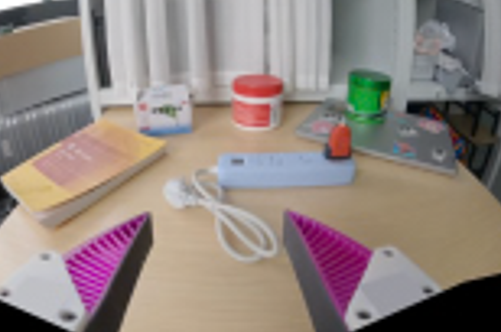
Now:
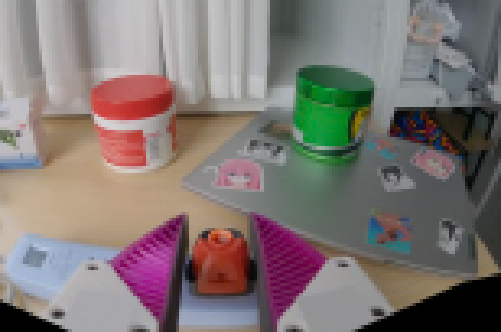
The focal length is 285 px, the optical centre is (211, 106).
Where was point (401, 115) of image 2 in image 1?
[414, 107]
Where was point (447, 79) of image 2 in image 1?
[445, 79]
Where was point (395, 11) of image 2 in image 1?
[405, 33]
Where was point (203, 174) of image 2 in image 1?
[304, 127]
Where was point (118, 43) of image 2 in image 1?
[236, 54]
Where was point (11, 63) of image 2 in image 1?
[161, 62]
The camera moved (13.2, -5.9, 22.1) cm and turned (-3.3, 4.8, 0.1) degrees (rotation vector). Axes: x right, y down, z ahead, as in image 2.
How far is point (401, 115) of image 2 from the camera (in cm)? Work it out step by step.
Match in image 1: (414, 107)
Lens distortion: too large to triangulate
Depth ≈ 74.2 cm
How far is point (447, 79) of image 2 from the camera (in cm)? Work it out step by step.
Match in image 1: (445, 79)
Lens distortion: too large to triangulate
Depth ≈ 42.7 cm
